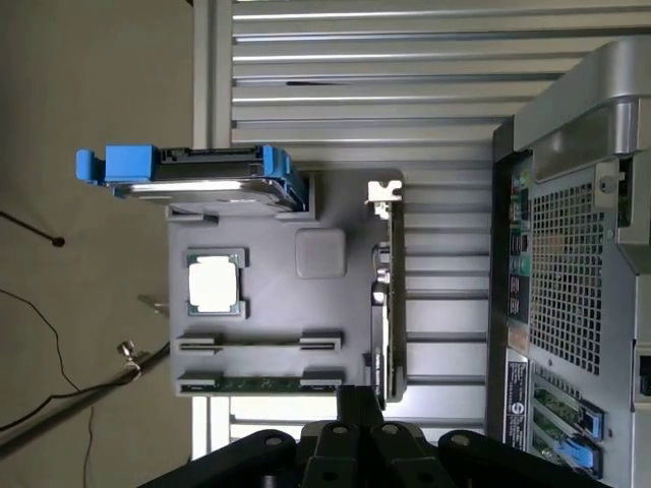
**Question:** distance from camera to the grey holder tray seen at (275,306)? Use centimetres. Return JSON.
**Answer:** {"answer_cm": 36.9}

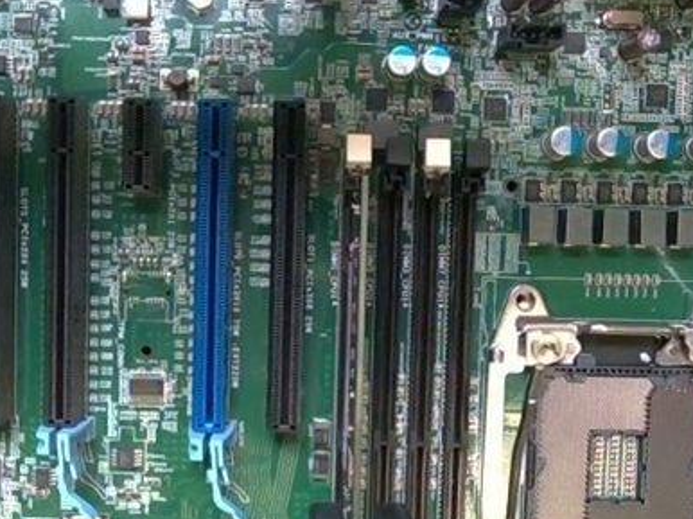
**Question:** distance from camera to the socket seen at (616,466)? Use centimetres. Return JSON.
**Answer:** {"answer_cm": 20.7}

